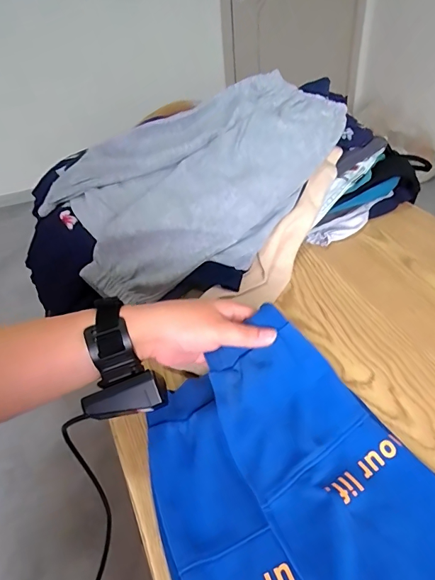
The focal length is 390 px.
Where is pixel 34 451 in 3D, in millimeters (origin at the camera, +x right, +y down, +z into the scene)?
(-556, 489, 1199)

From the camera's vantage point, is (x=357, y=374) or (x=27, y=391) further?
(x=357, y=374)

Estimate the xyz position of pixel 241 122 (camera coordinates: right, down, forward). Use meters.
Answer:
(0.039, -0.274, 0.646)

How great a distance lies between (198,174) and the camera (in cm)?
59.6

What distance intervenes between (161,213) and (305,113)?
0.312 metres

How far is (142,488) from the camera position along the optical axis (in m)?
0.374

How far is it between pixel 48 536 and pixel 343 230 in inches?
41.66

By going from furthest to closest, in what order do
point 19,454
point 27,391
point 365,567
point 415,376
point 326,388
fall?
1. point 19,454
2. point 415,376
3. point 326,388
4. point 27,391
5. point 365,567

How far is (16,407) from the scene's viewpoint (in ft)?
1.124

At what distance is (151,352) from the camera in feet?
1.167

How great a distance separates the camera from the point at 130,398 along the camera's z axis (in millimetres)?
340

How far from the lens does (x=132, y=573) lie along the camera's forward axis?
104.2 cm

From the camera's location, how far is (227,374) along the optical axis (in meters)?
0.361

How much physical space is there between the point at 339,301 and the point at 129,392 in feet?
1.079

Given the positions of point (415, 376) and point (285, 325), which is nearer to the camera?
point (285, 325)

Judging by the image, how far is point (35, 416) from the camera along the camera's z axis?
4.069 feet

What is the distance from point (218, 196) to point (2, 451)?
3.660ft

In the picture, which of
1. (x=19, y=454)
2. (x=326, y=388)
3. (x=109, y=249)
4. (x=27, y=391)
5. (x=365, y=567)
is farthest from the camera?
(x=19, y=454)

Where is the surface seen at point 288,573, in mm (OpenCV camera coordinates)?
(55, 217, 303)

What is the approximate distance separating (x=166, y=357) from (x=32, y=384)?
11.5cm

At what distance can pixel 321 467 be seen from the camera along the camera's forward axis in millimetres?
342

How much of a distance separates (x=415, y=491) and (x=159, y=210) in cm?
44.4

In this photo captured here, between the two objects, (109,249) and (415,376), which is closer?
(415,376)
